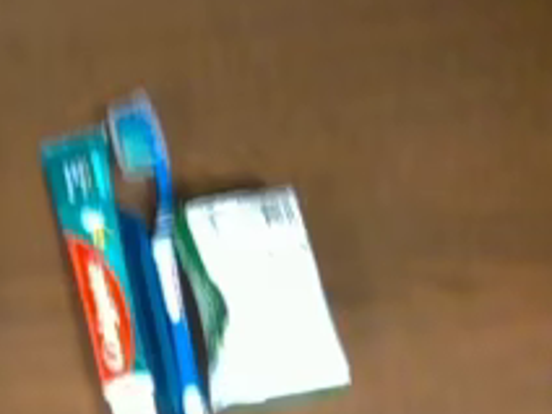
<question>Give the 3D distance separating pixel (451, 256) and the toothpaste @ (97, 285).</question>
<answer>about 16.7 cm</answer>
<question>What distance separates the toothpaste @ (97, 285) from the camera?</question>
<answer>about 36.9 cm</answer>
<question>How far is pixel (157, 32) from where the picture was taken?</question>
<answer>about 44.2 cm</answer>
